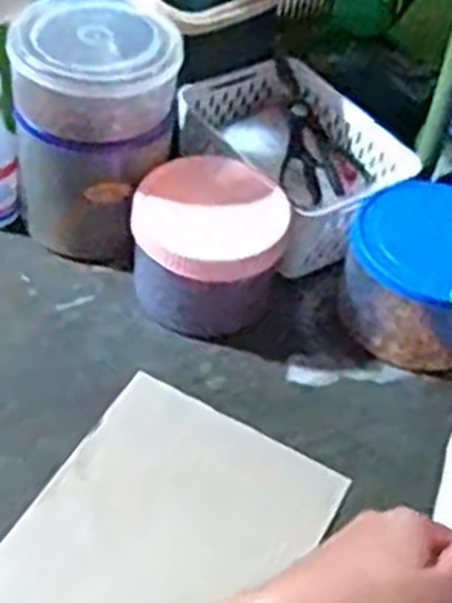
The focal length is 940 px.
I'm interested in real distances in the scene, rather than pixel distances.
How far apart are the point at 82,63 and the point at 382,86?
1.686 feet

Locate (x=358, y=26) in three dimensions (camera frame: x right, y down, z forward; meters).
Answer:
(0.160, -0.332, 1.144)

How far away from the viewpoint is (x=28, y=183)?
0.818m

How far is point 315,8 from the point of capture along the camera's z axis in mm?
1128

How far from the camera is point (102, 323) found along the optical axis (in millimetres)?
803

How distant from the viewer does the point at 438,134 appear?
84.4cm

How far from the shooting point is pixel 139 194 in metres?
0.764

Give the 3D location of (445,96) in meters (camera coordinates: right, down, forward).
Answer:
(0.186, -0.176, 0.815)

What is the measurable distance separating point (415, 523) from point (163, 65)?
409 millimetres

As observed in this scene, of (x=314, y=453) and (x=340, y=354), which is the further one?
(x=340, y=354)

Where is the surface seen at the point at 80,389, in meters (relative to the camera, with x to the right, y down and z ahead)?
(-0.116, 0.070, 0.750)

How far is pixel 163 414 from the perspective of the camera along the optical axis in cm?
73.3

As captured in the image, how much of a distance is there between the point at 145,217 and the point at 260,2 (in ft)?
0.829

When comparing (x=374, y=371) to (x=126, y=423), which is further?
(x=374, y=371)

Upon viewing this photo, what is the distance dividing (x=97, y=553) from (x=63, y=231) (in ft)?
0.971

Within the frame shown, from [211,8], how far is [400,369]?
35.9cm

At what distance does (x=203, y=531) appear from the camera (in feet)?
2.262

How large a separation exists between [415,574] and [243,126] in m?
0.552

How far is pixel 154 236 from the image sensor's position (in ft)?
2.514

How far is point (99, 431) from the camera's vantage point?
0.724 m
